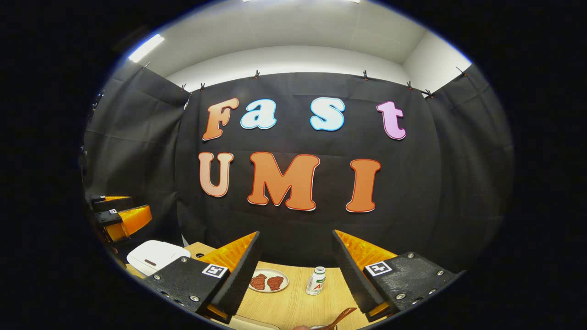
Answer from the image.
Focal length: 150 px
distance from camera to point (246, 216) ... 76.4 centimeters
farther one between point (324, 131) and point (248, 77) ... point (248, 77)
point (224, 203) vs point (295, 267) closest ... point (295, 267)
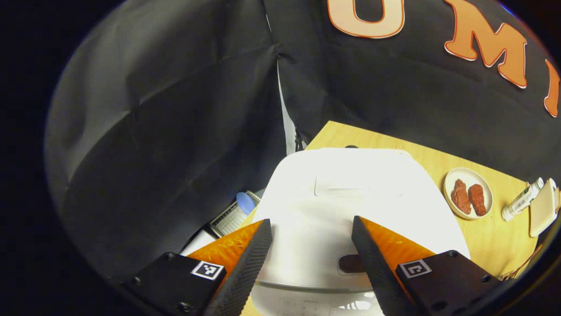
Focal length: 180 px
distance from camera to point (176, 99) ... 49.2 centimeters
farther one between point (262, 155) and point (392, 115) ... point (262, 155)
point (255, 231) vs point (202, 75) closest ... point (255, 231)
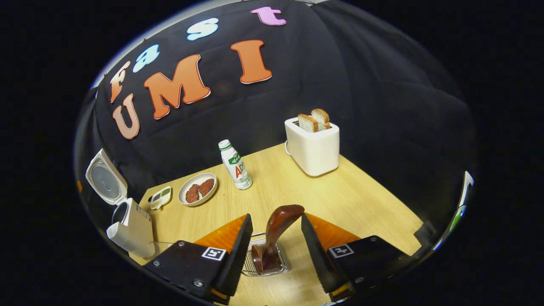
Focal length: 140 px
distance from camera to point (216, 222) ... 34.0 centimeters
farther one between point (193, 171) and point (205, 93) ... point (193, 171)
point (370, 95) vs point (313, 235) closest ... point (313, 235)
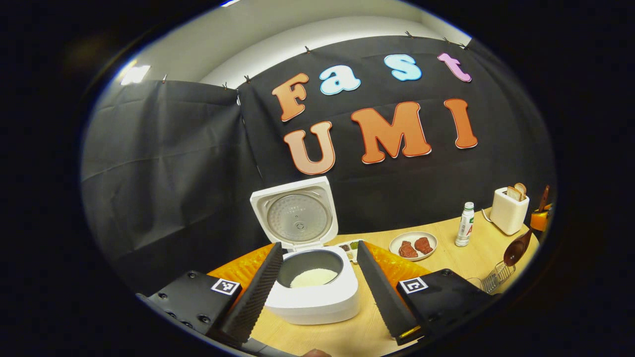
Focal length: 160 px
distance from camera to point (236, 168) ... 91.7 centimeters
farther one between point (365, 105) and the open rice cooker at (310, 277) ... point (365, 105)
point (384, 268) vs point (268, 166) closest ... point (384, 268)
